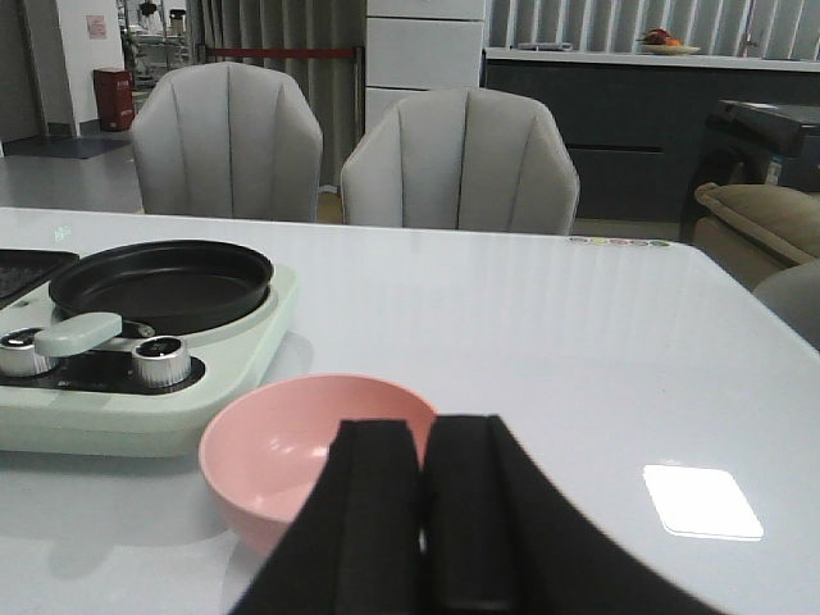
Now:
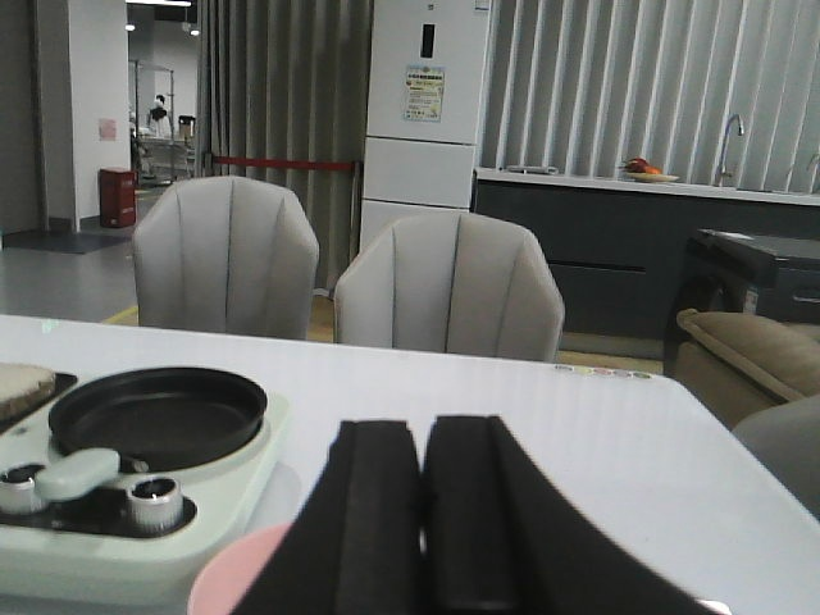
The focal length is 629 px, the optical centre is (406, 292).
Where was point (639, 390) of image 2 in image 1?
[657, 258]
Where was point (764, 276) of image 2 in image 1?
[788, 145]
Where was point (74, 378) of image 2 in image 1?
[75, 256]
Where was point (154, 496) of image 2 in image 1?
[161, 355]
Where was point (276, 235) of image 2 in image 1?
[277, 122]
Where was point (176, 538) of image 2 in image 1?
[185, 393]
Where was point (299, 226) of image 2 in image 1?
[300, 112]
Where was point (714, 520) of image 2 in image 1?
[732, 372]
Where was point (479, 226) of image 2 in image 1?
[490, 101]
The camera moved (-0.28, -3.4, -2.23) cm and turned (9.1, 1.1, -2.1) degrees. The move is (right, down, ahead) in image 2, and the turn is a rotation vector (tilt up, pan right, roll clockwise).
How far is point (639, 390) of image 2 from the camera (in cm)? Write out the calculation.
In image 1: (657, 258)
Lens distortion: small
Without the rotation = (657, 258) rotated by (-9.1, -1.1, 2.1) degrees = (644, 367)
Disparity in y = 367 - 390 = -23 px
Pixels from centre = 367 - 292 = 75 px
Depth = (focal length · move down - pixels from centre · move ahead) / disparity = (629 · (-3.4) - 75 · (-2.23)) / (-23) = (-2138.6 - (-167.25)) / (-23) = -1971.35 / (-23) = 85.7 cm
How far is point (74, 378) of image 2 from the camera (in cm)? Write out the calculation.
In image 1: (75, 256)
Lens distortion: small
Without the rotation = (75, 256) rotated by (-9.1, -1.1, 2.1) degrees = (58, 344)
Disparity in y = 344 - 378 = -34 px
Pixels from centre = 344 - 292 = 52 px
Depth = (focal length · move down - pixels from centre · move ahead) / disparity = (629 · (-3.4) - 52 · (-2.23)) / (-34) = (-2138.6 - (-115.96)) / (-34) = -2022.64 / (-34) = 59.5 cm
